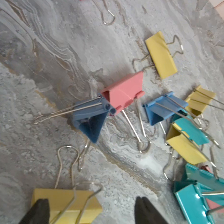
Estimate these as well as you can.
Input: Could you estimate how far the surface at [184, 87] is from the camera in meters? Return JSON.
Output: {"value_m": 0.246}
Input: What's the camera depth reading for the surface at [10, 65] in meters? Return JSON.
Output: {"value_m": 0.116}
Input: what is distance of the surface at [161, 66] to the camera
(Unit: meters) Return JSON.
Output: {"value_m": 0.207}
